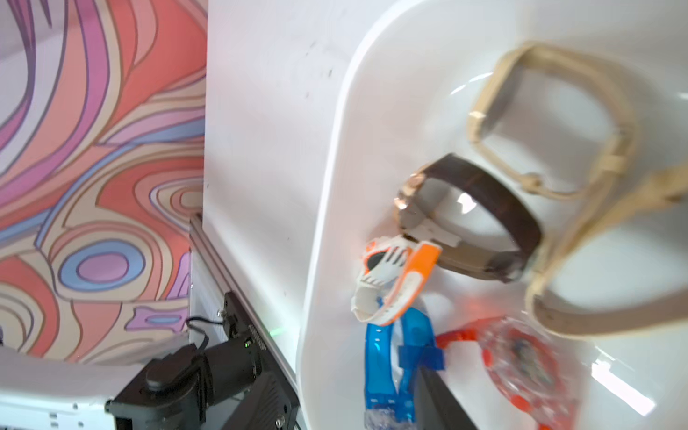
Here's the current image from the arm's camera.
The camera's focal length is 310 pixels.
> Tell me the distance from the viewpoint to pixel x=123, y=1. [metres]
0.414 m
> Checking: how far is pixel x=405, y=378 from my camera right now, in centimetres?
17.8 cm
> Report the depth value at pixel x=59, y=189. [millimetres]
471 mm
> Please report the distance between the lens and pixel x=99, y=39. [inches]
16.5 in
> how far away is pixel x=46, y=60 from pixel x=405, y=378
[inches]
21.1 in
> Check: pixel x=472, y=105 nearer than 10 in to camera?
yes
